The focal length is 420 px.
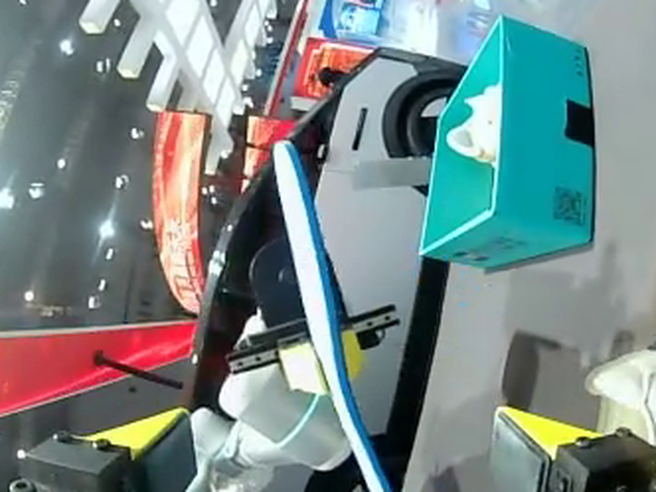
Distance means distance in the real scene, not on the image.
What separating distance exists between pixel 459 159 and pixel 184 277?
6375mm

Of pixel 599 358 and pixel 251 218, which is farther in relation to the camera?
pixel 251 218

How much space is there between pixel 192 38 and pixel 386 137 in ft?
19.33

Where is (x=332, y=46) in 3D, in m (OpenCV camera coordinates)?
(0.065, -3.578, 6.918)

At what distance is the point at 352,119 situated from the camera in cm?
287.3

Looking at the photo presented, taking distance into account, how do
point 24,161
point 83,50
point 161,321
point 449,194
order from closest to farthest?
point 449,194 → point 24,161 → point 83,50 → point 161,321

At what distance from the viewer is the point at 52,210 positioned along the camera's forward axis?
5.26m

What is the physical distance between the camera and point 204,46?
7.02 metres

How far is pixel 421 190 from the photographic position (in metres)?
2.85

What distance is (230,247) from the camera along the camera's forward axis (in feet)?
9.11

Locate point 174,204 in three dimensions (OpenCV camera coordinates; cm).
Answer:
(-254.0, -70.6, 662.6)

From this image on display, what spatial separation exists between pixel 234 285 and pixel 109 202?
4719 millimetres

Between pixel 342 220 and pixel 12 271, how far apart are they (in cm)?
497.4

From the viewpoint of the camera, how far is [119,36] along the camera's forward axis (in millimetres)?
5633

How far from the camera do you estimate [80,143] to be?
216.68 inches

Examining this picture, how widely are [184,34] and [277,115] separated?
7.843 feet

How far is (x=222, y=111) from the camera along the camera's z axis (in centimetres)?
724.9

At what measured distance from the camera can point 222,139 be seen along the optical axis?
7146mm

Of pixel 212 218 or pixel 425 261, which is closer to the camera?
pixel 425 261

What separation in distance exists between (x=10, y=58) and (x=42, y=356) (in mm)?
4258

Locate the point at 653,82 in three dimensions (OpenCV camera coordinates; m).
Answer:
(0.348, -0.184, 0.327)

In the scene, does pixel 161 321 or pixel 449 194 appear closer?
pixel 449 194

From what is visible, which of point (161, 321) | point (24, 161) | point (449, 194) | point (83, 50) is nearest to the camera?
point (449, 194)
